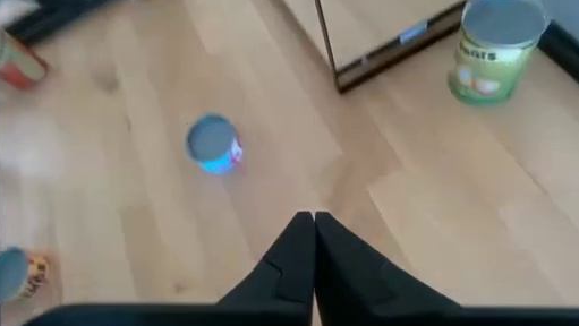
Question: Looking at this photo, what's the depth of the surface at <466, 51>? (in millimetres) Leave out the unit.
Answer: 345

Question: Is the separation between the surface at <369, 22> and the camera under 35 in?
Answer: yep

